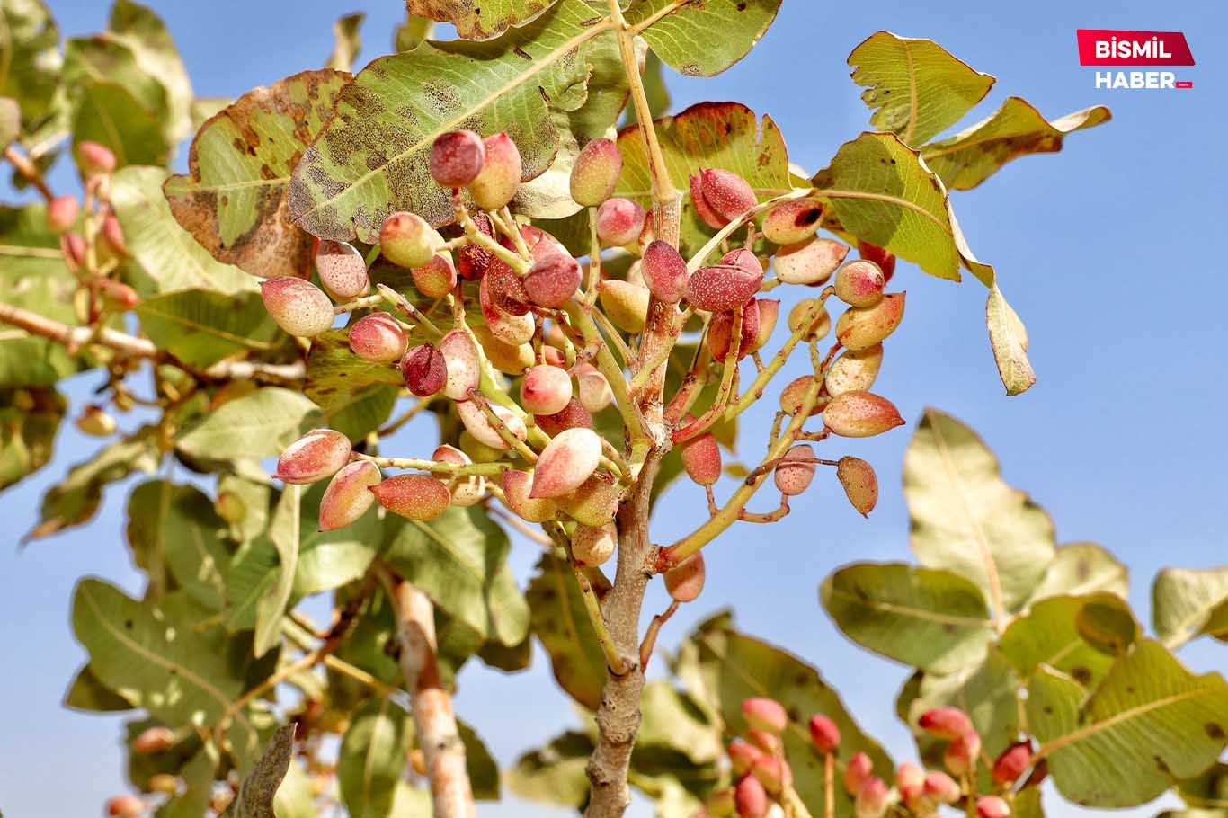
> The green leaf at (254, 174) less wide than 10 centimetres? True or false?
true
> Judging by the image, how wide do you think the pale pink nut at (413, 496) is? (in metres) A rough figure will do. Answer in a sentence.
A grasp on the pale pink nut at (413, 496) requires a jaw opening of about 0.01 metres.
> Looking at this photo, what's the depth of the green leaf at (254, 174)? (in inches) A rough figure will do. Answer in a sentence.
Along the camera's viewing axis, the green leaf at (254, 174) is 18 inches out.
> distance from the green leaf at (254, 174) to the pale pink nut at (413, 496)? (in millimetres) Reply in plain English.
Straight-line distance, the green leaf at (254, 174) to the pale pink nut at (413, 496): 114 millimetres.
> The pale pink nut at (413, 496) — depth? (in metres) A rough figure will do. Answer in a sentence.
From where the picture was taken, the pale pink nut at (413, 496) is about 0.42 metres away.
